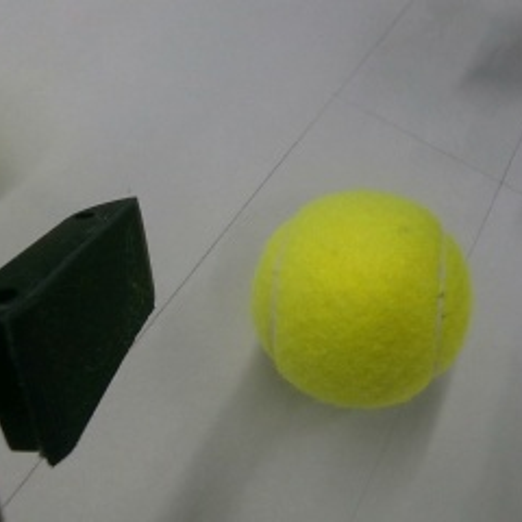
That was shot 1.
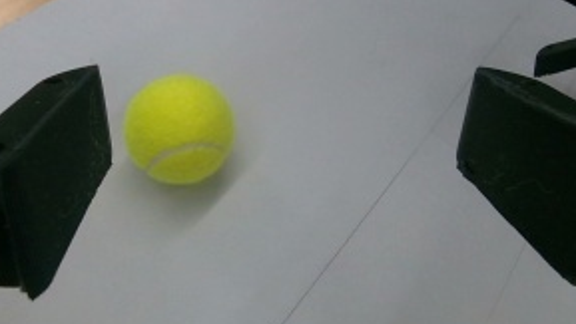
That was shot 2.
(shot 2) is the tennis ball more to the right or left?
left
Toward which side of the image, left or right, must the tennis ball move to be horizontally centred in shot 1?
left
